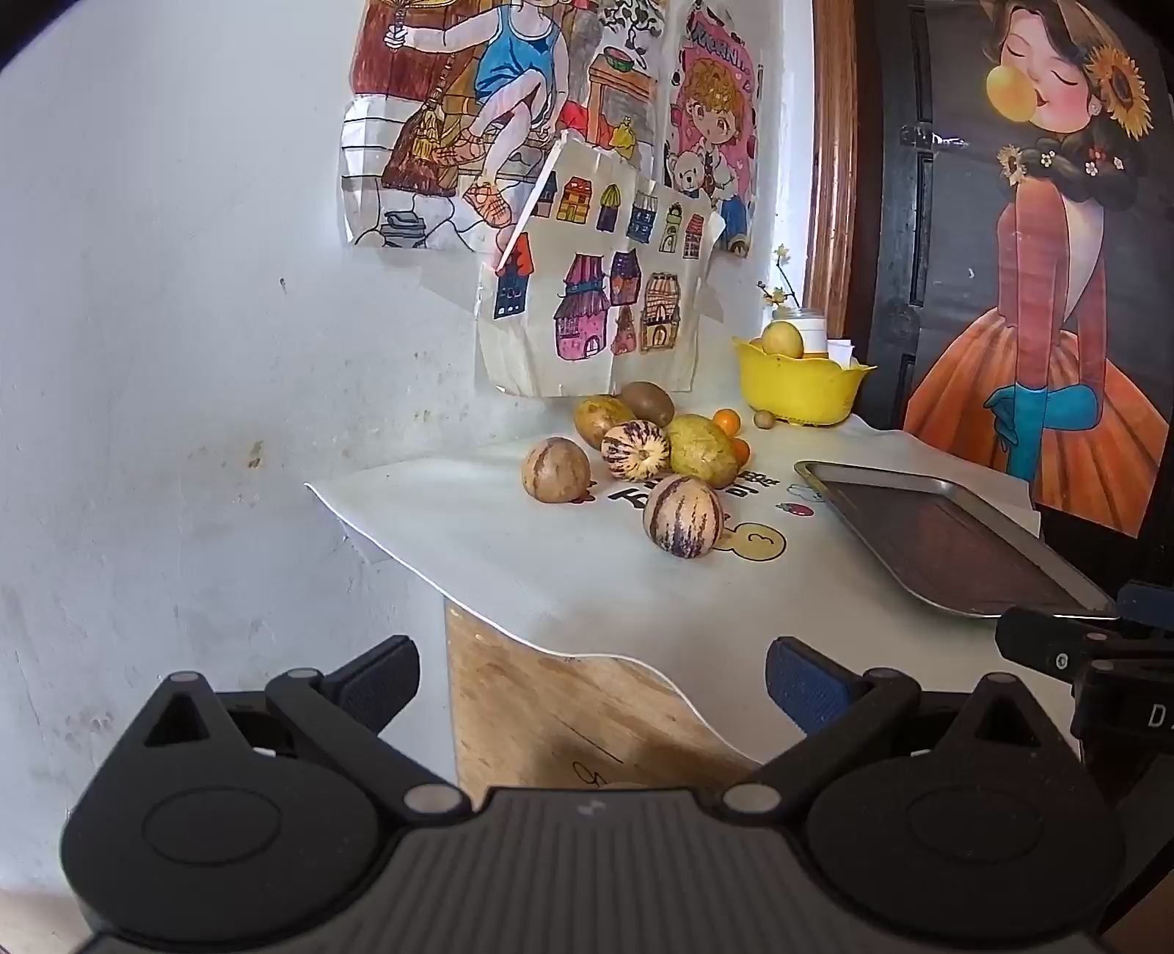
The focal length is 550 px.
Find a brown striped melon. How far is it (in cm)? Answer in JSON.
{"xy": [682, 514], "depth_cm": 30.9}
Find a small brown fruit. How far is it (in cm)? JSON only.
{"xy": [556, 472], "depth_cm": 37.1}
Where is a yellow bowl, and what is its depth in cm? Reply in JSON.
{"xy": [797, 389], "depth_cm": 68.6}
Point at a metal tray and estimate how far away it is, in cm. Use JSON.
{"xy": [960, 555], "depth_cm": 35.3}
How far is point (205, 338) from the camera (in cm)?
28.1
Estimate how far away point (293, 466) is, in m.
0.363
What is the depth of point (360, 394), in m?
0.389
